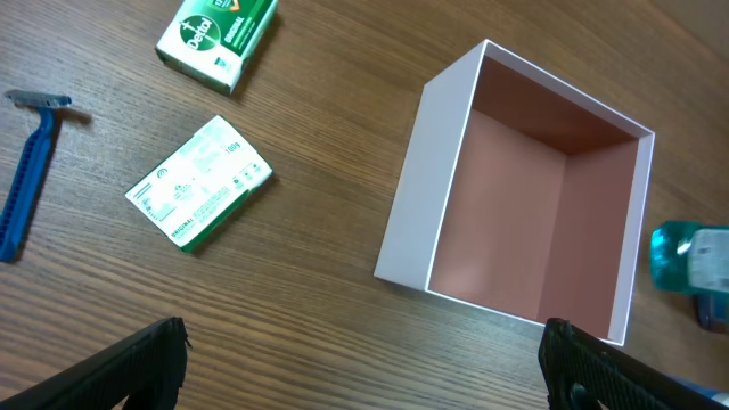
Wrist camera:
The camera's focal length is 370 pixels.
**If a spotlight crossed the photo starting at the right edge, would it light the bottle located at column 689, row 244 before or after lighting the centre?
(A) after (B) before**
B

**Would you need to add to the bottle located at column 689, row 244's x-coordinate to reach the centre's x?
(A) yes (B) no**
B

